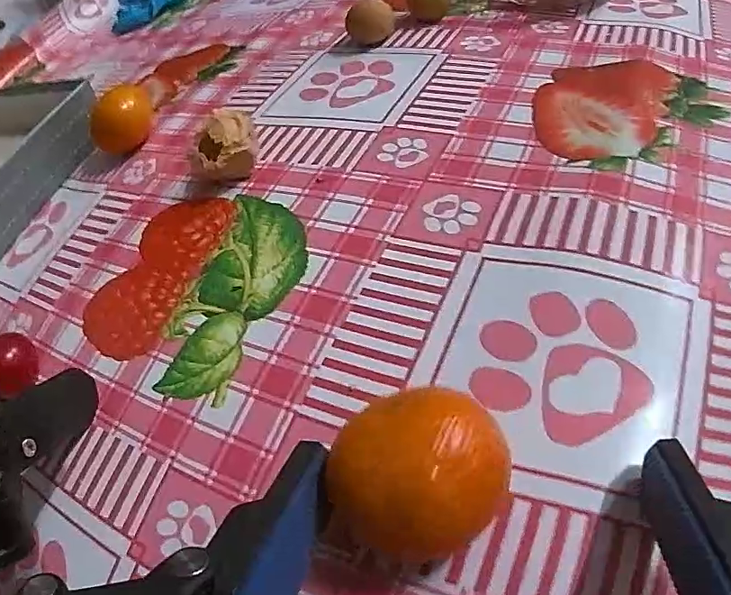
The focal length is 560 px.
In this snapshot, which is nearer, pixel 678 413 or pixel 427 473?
pixel 427 473

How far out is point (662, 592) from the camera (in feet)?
0.307

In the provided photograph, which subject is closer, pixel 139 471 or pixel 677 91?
pixel 139 471

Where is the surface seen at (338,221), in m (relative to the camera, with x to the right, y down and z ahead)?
(-0.009, -0.026, 0.188)

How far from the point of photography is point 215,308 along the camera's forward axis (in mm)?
177

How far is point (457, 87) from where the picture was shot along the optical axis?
0.227 meters

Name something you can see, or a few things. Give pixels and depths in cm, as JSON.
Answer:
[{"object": "orange mandarin", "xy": [419, 474], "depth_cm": 9.7}]

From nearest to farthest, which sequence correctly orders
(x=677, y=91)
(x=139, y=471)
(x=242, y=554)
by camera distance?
1. (x=242, y=554)
2. (x=139, y=471)
3. (x=677, y=91)

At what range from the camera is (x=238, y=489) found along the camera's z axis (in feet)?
0.446

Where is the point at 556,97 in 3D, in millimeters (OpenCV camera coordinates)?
(76, -84, 209)

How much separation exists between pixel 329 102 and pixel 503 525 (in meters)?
0.195

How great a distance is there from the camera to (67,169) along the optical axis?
10.41 inches

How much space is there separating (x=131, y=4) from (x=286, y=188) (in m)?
0.407

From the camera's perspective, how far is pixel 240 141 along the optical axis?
0.671 feet

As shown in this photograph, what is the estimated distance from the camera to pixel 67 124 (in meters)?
0.256

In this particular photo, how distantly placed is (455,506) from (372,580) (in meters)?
0.034

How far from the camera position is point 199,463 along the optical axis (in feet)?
0.470

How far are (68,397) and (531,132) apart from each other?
18.6 centimetres
